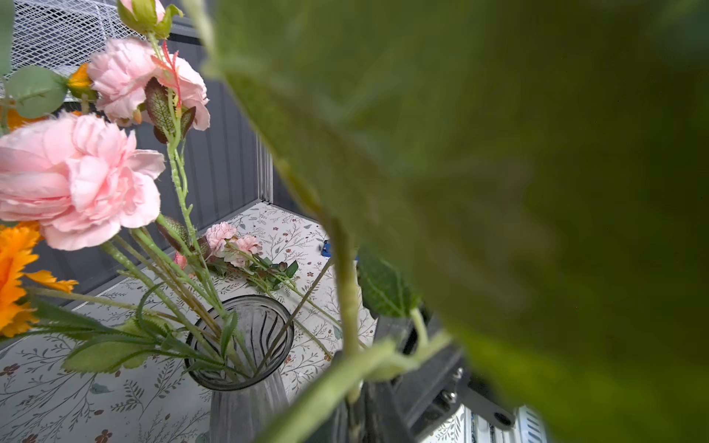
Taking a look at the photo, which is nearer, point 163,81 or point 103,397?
point 163,81

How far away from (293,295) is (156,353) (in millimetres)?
377

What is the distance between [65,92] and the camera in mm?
176

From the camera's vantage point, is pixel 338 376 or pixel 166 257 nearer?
pixel 338 376

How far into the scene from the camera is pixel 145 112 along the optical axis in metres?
0.19

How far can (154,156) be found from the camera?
0.539 ft

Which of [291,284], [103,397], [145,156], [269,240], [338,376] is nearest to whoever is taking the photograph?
[338,376]

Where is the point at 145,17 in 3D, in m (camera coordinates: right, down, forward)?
(-0.136, -0.125, 0.162)

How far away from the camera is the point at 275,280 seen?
1.888ft

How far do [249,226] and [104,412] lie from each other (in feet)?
1.55

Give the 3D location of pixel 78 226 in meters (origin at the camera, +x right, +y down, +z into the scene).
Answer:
(-0.143, 0.003, 0.129)

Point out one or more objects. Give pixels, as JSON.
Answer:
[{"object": "smoky ribbed vase", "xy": [249, 344]}]

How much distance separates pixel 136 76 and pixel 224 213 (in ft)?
2.21

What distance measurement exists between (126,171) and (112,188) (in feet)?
0.04

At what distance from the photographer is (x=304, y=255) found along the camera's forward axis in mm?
682

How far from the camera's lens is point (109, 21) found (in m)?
0.36

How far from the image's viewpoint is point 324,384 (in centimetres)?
7.4

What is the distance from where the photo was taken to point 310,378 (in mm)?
424
